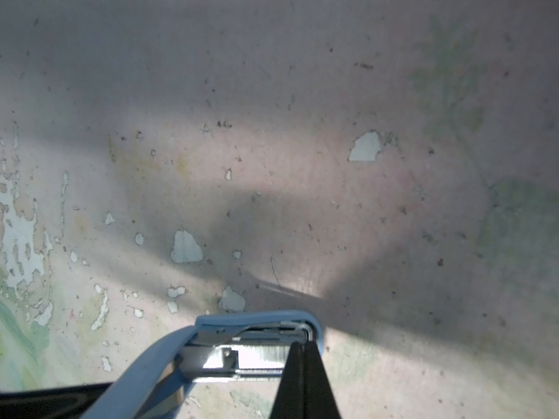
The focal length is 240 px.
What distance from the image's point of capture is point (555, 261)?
0.226ft

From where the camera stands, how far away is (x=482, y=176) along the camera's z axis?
7.3 cm

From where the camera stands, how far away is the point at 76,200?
0.509 ft

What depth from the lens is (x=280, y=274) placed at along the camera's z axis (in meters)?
0.110

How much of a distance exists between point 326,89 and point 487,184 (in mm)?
63

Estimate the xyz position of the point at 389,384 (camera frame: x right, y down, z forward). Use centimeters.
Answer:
(5.0, 7.3, 9.9)

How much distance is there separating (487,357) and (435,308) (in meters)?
0.026

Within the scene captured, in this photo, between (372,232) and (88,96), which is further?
(88,96)

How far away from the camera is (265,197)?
106 millimetres

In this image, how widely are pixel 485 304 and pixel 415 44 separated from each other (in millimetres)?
89

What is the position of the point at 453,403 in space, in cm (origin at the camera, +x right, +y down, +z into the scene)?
(7.3, 7.6, 8.9)

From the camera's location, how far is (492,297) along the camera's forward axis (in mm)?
78

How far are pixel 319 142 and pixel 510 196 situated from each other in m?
0.067

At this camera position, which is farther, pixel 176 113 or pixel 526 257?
pixel 176 113

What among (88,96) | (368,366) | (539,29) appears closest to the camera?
(539,29)

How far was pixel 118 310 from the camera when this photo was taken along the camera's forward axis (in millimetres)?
162

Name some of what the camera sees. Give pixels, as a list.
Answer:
- open blue stapler (249, 318)

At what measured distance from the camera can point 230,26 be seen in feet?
0.321
